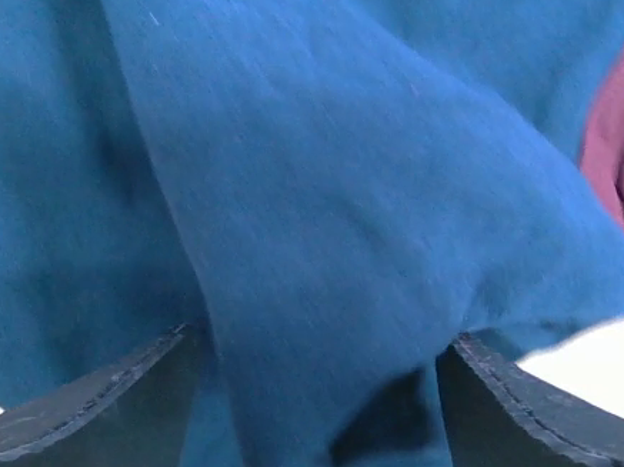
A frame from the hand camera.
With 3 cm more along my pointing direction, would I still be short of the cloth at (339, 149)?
no
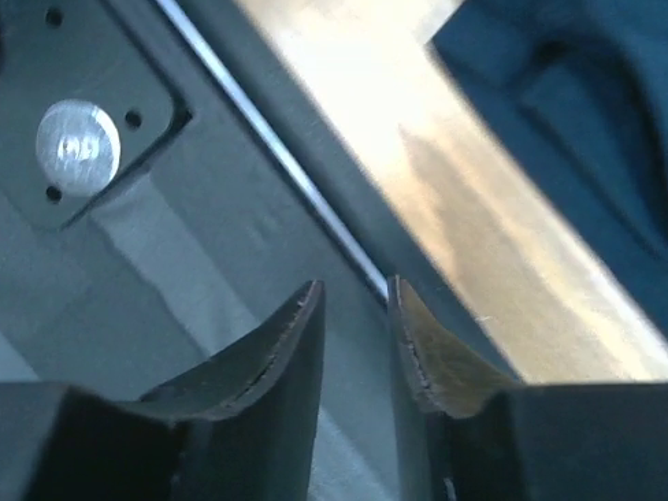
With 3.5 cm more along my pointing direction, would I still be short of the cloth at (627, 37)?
yes
